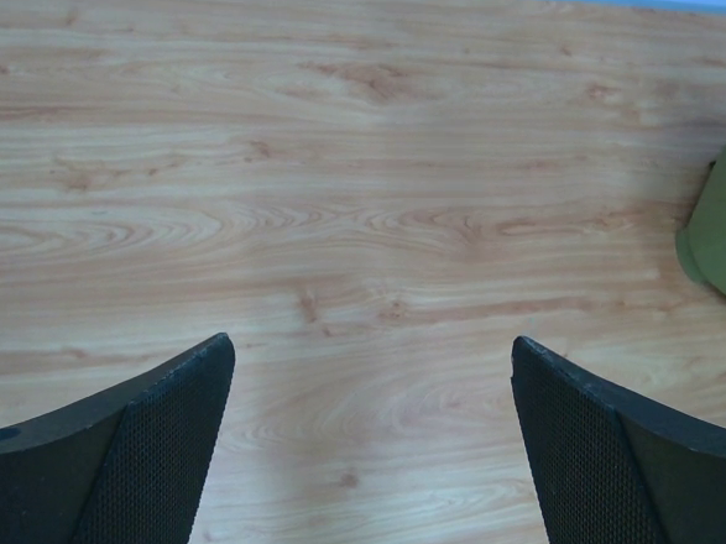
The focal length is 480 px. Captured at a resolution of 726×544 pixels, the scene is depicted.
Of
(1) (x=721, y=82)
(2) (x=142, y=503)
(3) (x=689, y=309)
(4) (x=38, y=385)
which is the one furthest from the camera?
(1) (x=721, y=82)

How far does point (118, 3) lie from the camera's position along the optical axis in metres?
0.543

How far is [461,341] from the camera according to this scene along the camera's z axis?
0.507 metres

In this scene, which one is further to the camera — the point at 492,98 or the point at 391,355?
the point at 492,98

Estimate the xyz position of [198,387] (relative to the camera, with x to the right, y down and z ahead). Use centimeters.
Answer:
(-4.1, 2.9, 11.9)

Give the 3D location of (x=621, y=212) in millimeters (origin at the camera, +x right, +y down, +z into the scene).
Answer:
(326, -76, 598)

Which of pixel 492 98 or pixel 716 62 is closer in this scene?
pixel 492 98

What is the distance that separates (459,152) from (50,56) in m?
0.453

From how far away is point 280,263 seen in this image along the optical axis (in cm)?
49.4

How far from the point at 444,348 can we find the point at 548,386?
15.44 inches

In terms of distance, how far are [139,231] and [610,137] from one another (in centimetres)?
58.3

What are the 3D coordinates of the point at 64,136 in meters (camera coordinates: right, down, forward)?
(-0.298, -0.135, 0.488)

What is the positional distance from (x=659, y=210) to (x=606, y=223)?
0.087 metres

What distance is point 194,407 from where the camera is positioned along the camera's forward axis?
0.117 meters

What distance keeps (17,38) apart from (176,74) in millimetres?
157

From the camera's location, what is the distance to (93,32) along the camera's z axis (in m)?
0.526

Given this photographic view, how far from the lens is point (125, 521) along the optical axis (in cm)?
8.5

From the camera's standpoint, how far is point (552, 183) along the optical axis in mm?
589

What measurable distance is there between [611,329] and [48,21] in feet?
2.312

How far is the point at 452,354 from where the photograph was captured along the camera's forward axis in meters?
0.502

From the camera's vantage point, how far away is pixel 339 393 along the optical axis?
1.536 feet

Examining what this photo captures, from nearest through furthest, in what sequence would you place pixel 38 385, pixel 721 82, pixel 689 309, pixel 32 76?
pixel 38 385 < pixel 32 76 < pixel 689 309 < pixel 721 82

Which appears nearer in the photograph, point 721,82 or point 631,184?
point 631,184
